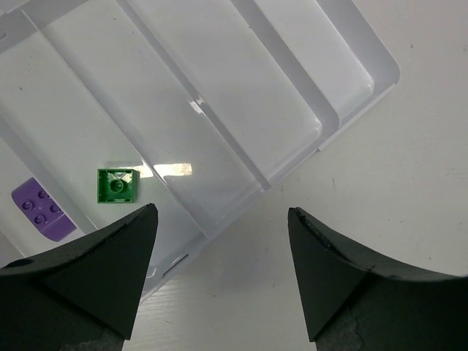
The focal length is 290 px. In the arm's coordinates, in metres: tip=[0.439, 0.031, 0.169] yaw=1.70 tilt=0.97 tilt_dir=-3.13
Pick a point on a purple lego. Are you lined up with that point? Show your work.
Purple lego: at (31, 199)
Spot straight below the gripper: (202, 205)
Error right in the picture ~ -0.155 m
Error up in the picture ~ 0.004 m
Picture right, in the arm's axes = (cos(yaw), sin(yaw)) = (cos(1.70), sin(1.70)) = (-0.129, 0.992)
Picture up, in the arm's axes = (-sin(yaw), cos(yaw)) = (-0.992, -0.129)
Move = error right * picture right + error up * picture up = -0.155 * (-0.129, 0.992) + 0.004 * (-0.992, -0.129) = (0.016, -0.154) m
Target = tip + move = (0.439, 0.031) + (0.016, -0.154) = (0.455, -0.123) m
Length of the move = sqrt(0.016**2 + (-0.154)**2) = 0.155 m
Lined up (within 0.02 m)? 0.155 >= 0.02, so no
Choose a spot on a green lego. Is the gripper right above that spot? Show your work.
Green lego: at (115, 183)
Spot straight below the gripper: (202, 205)
Error right in the picture ~ -0.083 m
Error up in the picture ~ 0.020 m
Picture right, in the arm's axes = (cos(yaw), sin(yaw)) = (cos(1.70), sin(1.70)) = (-0.129, 0.992)
Picture up, in the arm's axes = (-sin(yaw), cos(yaw)) = (-0.992, -0.129)
Move = error right * picture right + error up * picture up = -0.083 * (-0.129, 0.992) + 0.020 * (-0.992, -0.129) = (-0.009, -0.085) m
Target = tip + move = (0.439, 0.031) + (-0.009, -0.085) = (0.430, -0.054) m
Length of the move = sqrt((-0.009)**2 + (-0.085)**2) = 0.085 m
Lined up (within 0.02 m)? 0.085 >= 0.02, so no
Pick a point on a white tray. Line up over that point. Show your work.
White tray: at (207, 95)
Spot straight below the gripper: (202, 205)
Error right in the picture ~ 0.003 m
Error up in the picture ~ 0.117 m
Picture right, in the arm's axes = (cos(yaw), sin(yaw)) = (cos(1.70), sin(1.70)) = (-0.129, 0.992)
Picture up, in the arm's axes = (-sin(yaw), cos(yaw)) = (-0.992, -0.129)
Move = error right * picture right + error up * picture up = 0.003 * (-0.129, 0.992) + 0.117 * (-0.992, -0.129) = (-0.116, -0.012) m
Target = tip + move = (0.439, 0.031) + (-0.116, -0.012) = (0.323, 0.019) m
Length of the move = sqrt((-0.116)**2 + (-0.012)**2) = 0.117 m
Lined up to begin with (within 0.02 m)? 0.117 >= 0.02, so no
